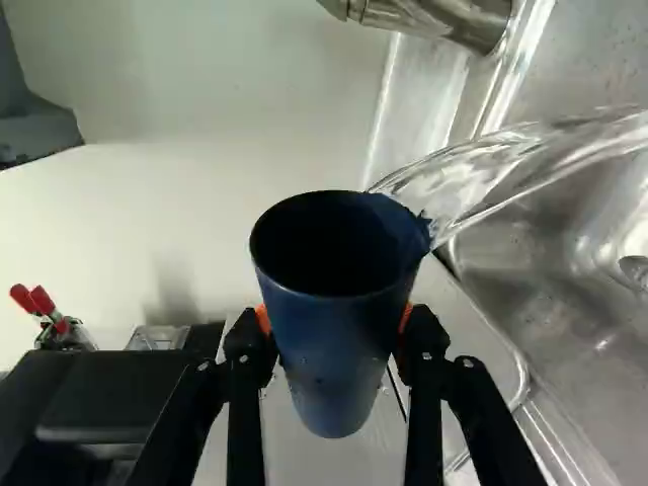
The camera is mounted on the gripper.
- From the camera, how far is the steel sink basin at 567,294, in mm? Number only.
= 265
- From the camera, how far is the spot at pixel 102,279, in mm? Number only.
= 486
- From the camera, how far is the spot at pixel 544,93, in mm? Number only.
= 248
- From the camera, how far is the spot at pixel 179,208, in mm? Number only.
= 426
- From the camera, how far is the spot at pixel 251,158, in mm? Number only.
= 396
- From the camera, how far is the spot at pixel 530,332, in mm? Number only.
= 286
